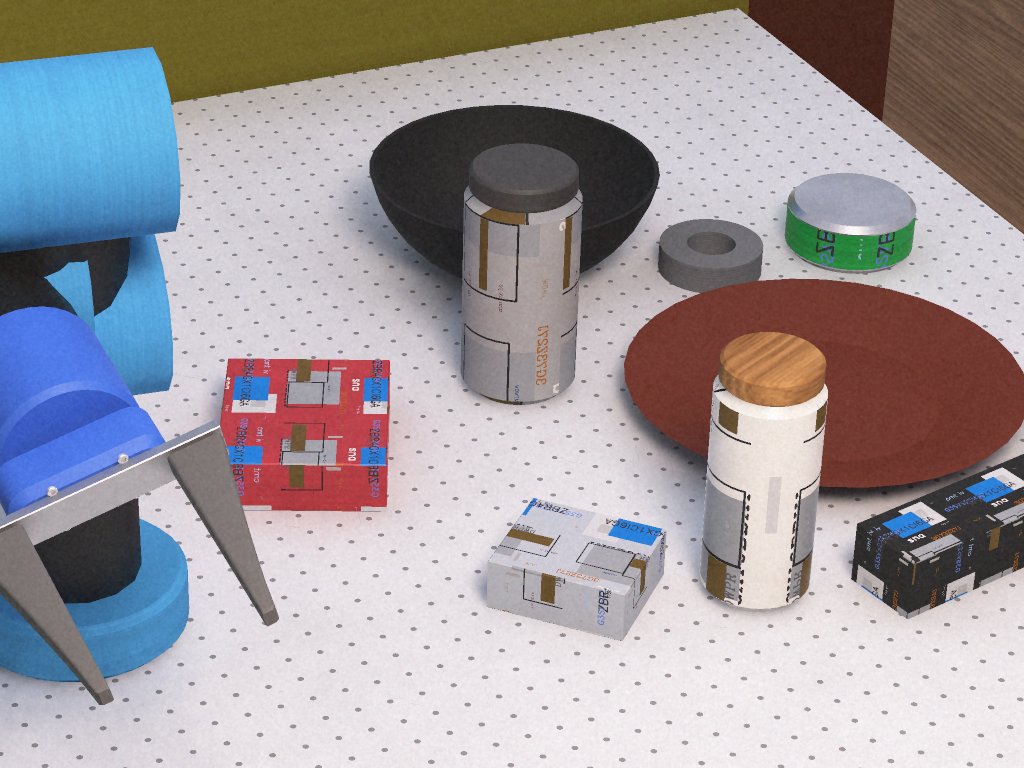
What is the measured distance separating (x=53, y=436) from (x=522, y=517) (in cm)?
36.1

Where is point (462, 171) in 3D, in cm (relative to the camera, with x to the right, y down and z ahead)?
(-3.3, -14.3, 192.2)

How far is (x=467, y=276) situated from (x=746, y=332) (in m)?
0.200

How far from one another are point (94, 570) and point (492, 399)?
336 millimetres

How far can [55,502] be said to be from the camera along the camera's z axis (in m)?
1.247

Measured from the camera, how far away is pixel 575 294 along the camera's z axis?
5.582 feet

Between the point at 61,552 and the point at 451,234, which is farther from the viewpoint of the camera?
the point at 451,234

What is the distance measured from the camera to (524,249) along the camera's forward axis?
1.660 m

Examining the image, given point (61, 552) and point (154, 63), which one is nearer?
point (154, 63)

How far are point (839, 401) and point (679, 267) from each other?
17.1cm

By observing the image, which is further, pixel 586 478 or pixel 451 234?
pixel 451 234

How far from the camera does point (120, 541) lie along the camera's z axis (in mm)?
1472

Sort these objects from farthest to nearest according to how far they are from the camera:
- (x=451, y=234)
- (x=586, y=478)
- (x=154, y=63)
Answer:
(x=451, y=234), (x=586, y=478), (x=154, y=63)

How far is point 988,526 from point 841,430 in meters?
0.167

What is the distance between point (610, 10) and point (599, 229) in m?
0.453

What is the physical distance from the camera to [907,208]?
6.165 ft

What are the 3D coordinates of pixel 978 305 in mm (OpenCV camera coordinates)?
(301, -51, 1841)

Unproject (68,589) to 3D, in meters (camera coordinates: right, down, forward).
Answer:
(-0.229, 0.106, 1.471)

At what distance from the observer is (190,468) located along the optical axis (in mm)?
1251

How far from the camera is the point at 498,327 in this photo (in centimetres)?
169.0

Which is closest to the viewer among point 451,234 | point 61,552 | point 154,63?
point 154,63

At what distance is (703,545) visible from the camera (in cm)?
154.6

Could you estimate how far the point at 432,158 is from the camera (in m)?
1.911
